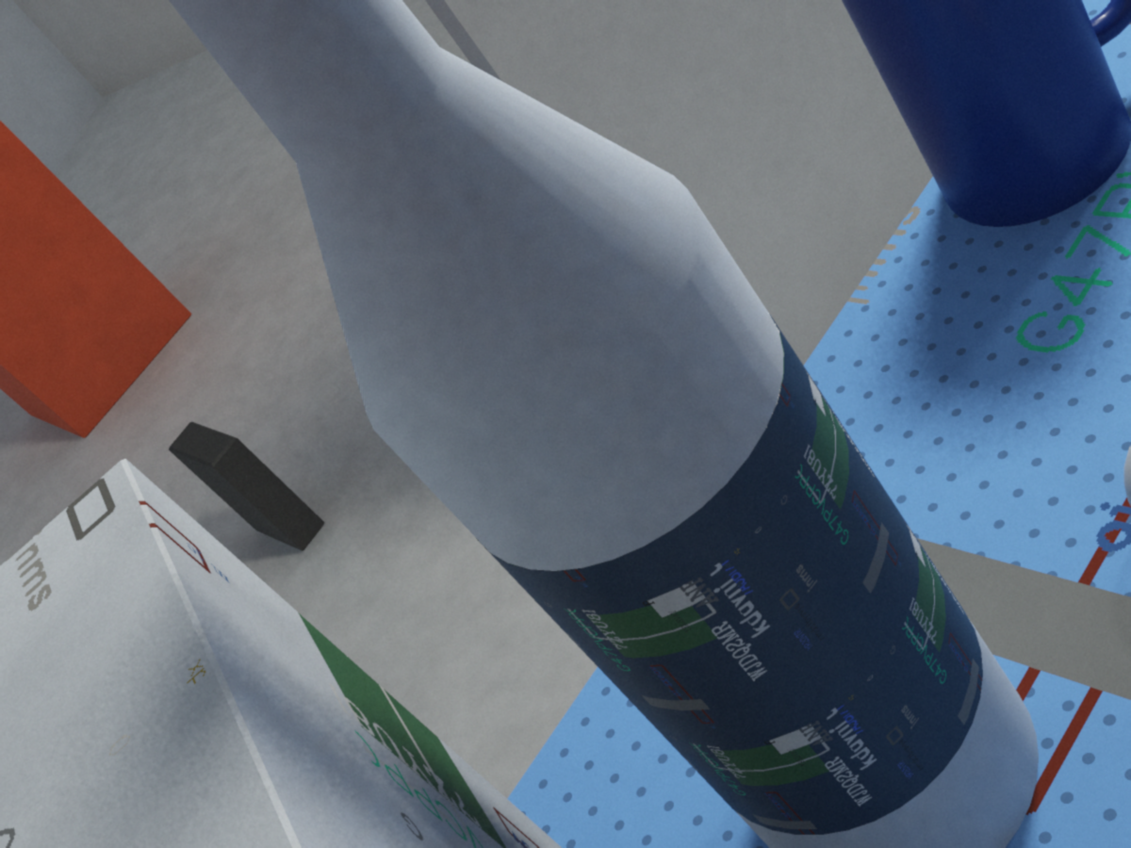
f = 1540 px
(1) In three-dimensional space, how far apart are the surface at (x=1042, y=161) and the surface at (x=1088, y=741)?
Solution: approximately 20.1 centimetres
(2) What depth does the camera see the surface at (x=1042, y=161) at?
Solution: approximately 49.8 centimetres
(3) For this image, determine the depth of the surface at (x=312, y=503).
Solution: approximately 236.6 centimetres
(4) Which sits closer to the camera, the surface at (x=233, y=602) or the surface at (x=631, y=106), in this frame?
Solution: the surface at (x=233, y=602)
(5) Tell me the distance from the viewpoint to the surface at (x=948, y=288).
Solution: approximately 51.6 centimetres
